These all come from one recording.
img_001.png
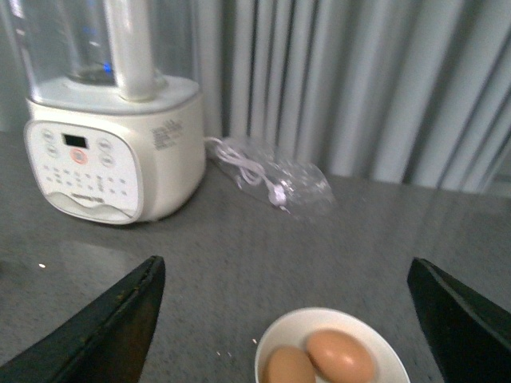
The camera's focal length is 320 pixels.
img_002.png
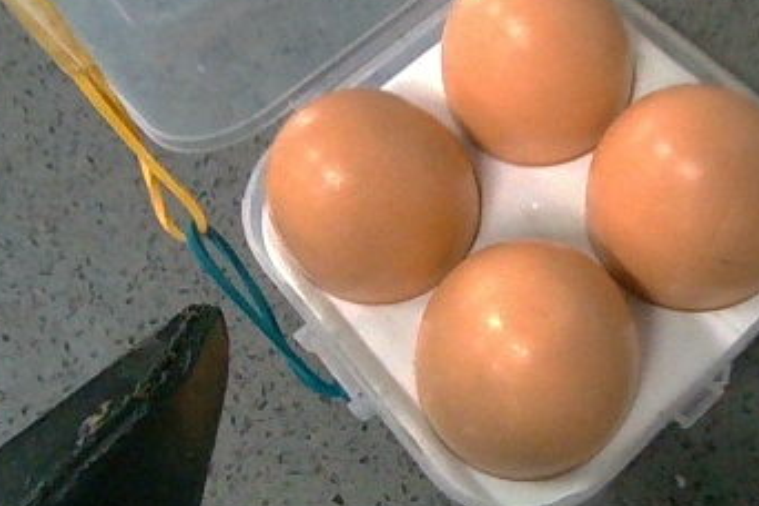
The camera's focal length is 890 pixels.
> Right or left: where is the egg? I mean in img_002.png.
Right
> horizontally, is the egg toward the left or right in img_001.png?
Right
